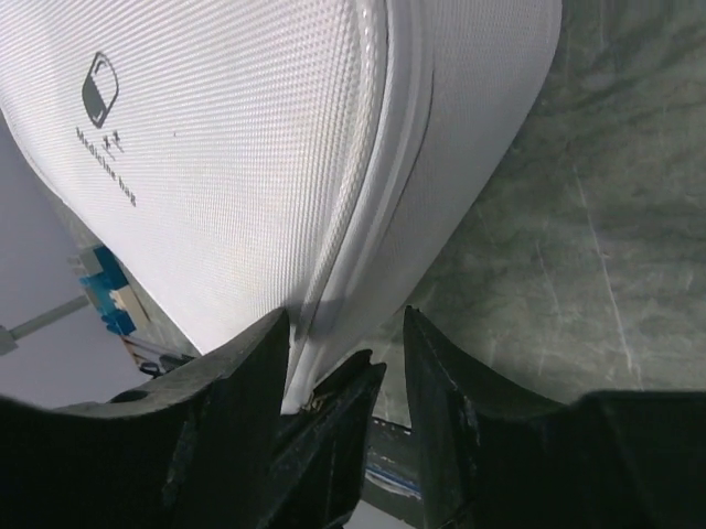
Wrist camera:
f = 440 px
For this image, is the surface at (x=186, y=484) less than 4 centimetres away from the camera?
no

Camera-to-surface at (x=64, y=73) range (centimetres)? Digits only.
17.7

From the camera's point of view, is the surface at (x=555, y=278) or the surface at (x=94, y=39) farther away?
surface at (x=555, y=278)

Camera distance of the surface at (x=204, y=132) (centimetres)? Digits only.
13.4

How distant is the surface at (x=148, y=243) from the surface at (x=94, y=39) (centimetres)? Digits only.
9.1

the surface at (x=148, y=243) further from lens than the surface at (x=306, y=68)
yes

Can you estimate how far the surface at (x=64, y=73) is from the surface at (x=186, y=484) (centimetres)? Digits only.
18.5

